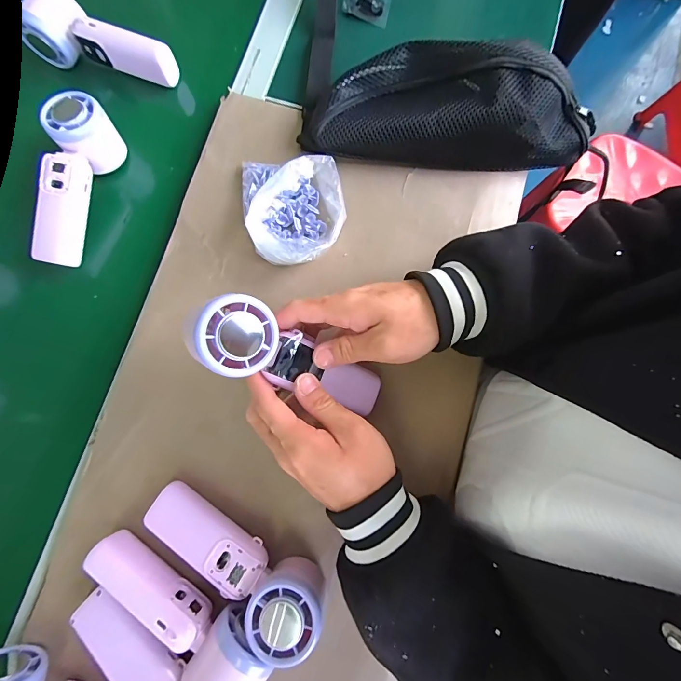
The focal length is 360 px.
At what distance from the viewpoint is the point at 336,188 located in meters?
0.37

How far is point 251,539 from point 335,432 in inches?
4.96

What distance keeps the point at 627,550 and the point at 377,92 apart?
41.0 centimetres

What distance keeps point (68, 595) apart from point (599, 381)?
43.6 cm

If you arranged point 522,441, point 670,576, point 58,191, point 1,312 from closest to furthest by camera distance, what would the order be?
point 670,576, point 522,441, point 58,191, point 1,312

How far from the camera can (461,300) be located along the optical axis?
0.845 ft

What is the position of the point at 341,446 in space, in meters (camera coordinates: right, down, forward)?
(0.001, 0.073, 0.250)

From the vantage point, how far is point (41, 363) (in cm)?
56.3

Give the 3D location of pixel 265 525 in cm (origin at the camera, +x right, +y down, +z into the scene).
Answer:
(-6.6, 16.2, 31.6)

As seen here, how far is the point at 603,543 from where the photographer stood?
0.17 meters

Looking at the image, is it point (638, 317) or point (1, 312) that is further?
point (1, 312)

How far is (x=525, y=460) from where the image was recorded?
0.834 feet

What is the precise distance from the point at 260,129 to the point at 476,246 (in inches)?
10.95

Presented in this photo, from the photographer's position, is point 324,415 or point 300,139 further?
point 300,139

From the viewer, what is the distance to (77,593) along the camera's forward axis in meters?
0.30

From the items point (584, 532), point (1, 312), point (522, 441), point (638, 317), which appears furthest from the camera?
point (1, 312)

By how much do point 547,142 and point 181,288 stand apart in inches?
15.37

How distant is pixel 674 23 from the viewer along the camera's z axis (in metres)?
1.25

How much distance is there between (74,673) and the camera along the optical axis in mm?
295

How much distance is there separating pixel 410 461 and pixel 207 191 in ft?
1.10

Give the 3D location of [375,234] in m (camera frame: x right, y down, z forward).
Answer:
(0.036, -0.109, 0.371)

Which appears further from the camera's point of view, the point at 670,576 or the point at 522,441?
the point at 522,441

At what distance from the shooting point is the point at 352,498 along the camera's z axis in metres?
0.25
